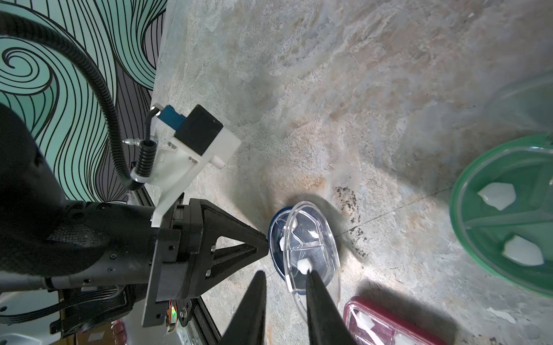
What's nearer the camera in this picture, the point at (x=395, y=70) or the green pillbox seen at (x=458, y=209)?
green pillbox seen at (x=458, y=209)

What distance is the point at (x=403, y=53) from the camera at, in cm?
14.1

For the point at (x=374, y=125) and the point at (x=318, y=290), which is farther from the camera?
point at (x=374, y=125)

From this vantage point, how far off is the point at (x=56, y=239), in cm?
11.9

